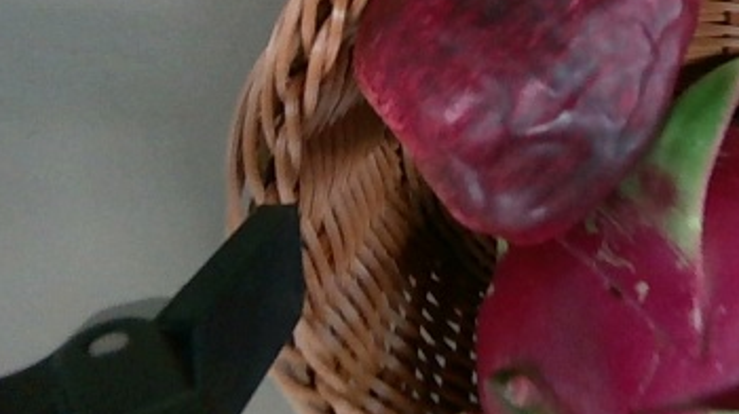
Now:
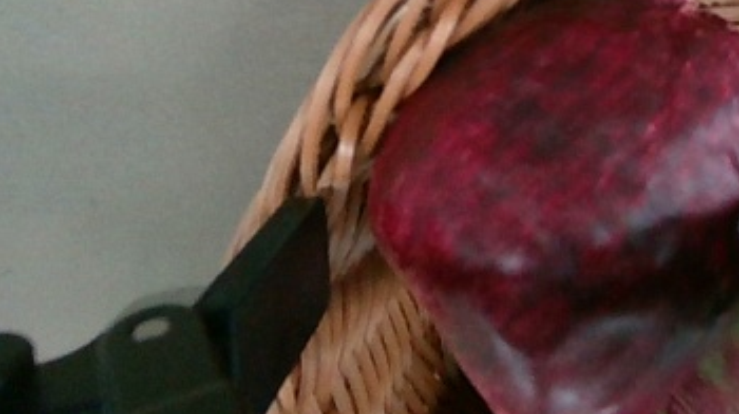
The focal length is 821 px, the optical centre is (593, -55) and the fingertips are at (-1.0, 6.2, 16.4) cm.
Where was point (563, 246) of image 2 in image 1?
[502, 88]
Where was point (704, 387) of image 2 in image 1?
[622, 202]
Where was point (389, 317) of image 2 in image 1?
[368, 169]
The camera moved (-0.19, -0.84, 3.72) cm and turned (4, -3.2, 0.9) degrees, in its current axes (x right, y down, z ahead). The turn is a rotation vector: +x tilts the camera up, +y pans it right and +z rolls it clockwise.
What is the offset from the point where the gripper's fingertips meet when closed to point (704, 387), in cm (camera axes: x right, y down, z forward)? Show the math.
Match in image 1: (622, 202)
Lens distortion: small
With the camera's turn undone = (622, 202) rotated by (-4, 3.2, -0.9) degrees = (674, 267)
Parallax in y = 267 - 387 = -120 px
Pixels from centre = 267 - (-55) = 322 px
Depth = (focal length * move down - pixels from centre * move ahead) / parallax = (821 * (-0.84) - 322 * 3.72) / (-120) = (-689.64 - 1197.84) / (-120) = -1887.48 / (-120) = 15.7 cm
Right of the camera = (x - centre x) * depth / focal length = (704 - 593) * 15.7 / 821 = 2.1 cm
Down from the camera = (y - centre y) * depth / focal length = (387 - (-55)) * 15.7 / 821 = 8.5 cm
Offset = (right, down, depth) - fingertips = (2.1, 8.5, 15.7) - (-1.0, 6.2, 16.4) = (3.1, 2.3, -0.7) cm
If I closed now, would that point be between the fingertips? no
